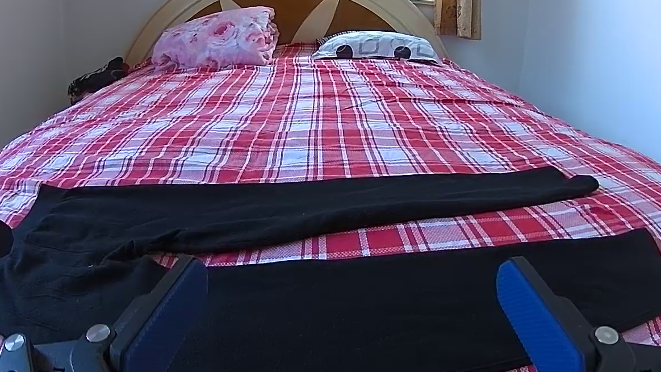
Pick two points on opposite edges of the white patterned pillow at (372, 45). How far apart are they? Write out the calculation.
Actual size ≈ 52.2 cm
Edge pixels: (321, 43), (432, 48)
Apparent size = √((432 − 321)² + (48 − 43)²) = 111 px
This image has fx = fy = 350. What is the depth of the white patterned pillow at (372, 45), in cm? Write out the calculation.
Depth = focal length × actual size ÷ apparent size = 350 × 52.2 ÷ 111 = 164.6 cm
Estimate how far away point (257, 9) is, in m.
1.454
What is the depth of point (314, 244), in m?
0.340
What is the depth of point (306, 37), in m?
1.850
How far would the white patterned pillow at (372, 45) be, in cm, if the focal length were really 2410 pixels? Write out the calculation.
Depth = focal length × actual size ÷ apparent size = 2410 × 52.2 ÷ 111 = 1133.4 cm
